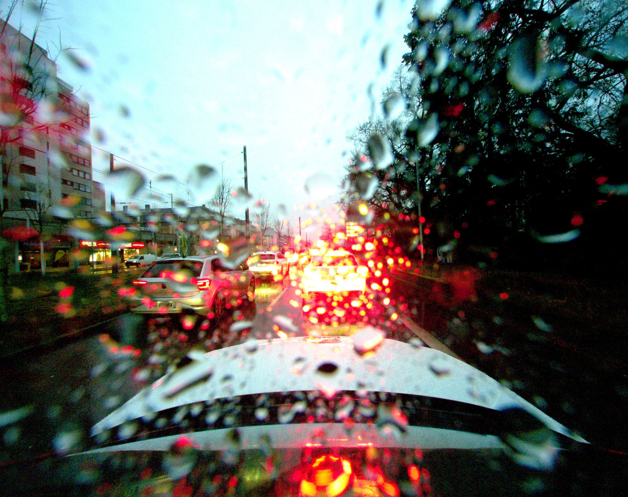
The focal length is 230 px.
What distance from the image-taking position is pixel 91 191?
51.3 meters

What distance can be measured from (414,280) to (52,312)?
11.5 meters

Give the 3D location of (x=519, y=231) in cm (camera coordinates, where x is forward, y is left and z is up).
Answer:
(687, -587, 45)

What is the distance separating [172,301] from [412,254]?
49.2 ft

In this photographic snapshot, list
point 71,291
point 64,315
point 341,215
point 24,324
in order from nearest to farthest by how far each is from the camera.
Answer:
point 24,324, point 64,315, point 71,291, point 341,215

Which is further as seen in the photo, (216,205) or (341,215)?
(341,215)

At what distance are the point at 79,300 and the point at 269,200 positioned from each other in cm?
1884

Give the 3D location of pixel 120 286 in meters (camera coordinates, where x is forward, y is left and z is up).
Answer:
(10.50, 8.87, -1.73)

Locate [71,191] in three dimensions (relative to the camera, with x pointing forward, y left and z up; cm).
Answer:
(4702, 4942, 1094)

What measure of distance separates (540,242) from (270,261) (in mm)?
10216

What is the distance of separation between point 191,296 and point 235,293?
147cm

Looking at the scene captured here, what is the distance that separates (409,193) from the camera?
1433cm

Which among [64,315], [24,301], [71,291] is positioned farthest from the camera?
[71,291]

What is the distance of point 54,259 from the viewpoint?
38977 mm

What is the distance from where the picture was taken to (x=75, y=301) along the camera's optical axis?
6.98 meters

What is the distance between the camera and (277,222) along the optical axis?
1352 inches

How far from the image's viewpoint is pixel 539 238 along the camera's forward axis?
642 centimetres

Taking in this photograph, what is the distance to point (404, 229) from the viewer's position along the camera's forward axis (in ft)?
50.8

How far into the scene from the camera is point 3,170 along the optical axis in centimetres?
445

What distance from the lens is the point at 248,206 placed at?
19.4 m

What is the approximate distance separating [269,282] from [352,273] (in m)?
6.77

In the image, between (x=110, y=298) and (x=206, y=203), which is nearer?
(x=110, y=298)

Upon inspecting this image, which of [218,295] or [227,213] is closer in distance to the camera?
[218,295]
